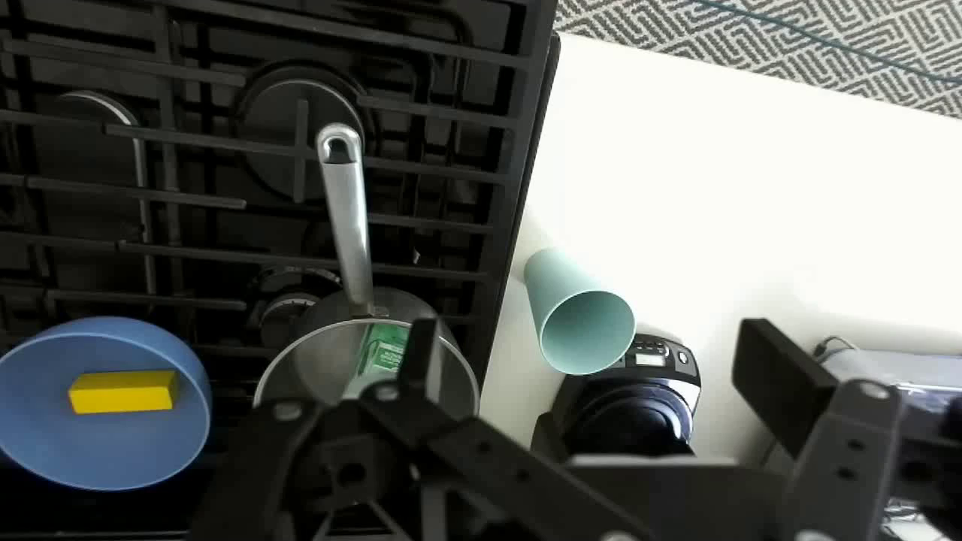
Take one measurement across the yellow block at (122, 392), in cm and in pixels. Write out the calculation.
Real size ≈ 3.8 cm
Edges: (121, 371), (123, 412)
Size in pixels = √((123 - 121)² + (412 - 371)²) = 41 px
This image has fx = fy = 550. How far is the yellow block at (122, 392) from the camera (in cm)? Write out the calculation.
Depth = focal length × real size / size in pixels = 550 × 3.8 / 41 = 51.0 cm
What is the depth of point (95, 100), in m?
0.446
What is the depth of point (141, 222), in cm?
49.4
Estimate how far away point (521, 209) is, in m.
0.536
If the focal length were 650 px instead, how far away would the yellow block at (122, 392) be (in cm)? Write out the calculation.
Depth = focal length × real size / size in pixels = 650 × 3.8 / 41 = 60.2 cm
